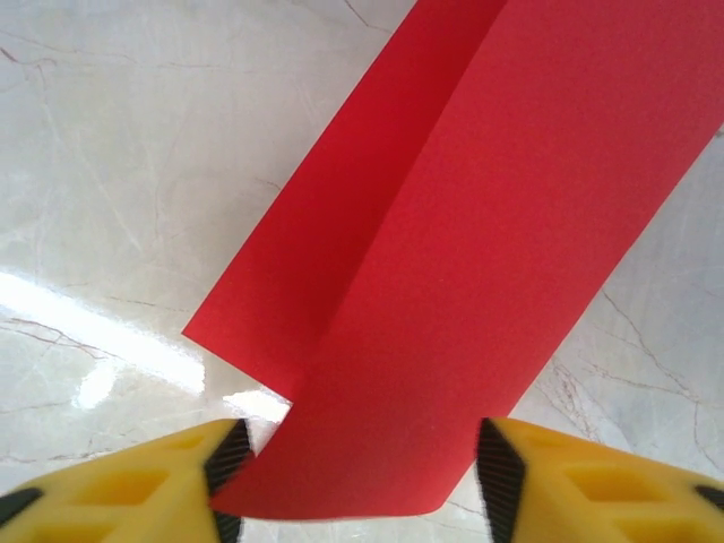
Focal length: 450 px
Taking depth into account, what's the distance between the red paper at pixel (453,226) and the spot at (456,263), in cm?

1.0

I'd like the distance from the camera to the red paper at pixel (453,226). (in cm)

12.7

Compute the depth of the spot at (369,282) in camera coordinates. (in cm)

12.6

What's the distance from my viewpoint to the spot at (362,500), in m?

0.132

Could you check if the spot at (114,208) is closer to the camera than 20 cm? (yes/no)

Yes.

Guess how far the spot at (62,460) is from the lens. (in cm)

12.6

